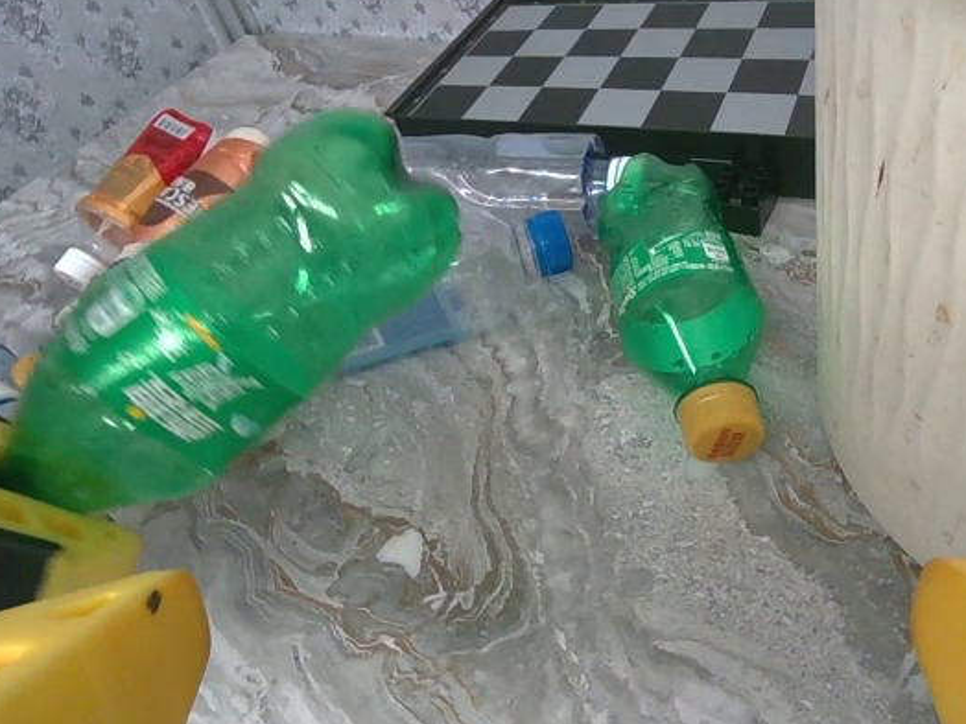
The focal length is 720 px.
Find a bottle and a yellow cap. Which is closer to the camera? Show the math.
Bottle: pixel (236, 338), depth ≈ 17.8 cm
Yellow cap: pixel (721, 422), depth ≈ 26.2 cm
Compare the depths: 17.8 < 26.2
Closer to the camera: bottle
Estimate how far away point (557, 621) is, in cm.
26.5
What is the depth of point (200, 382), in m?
0.178
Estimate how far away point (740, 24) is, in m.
0.469
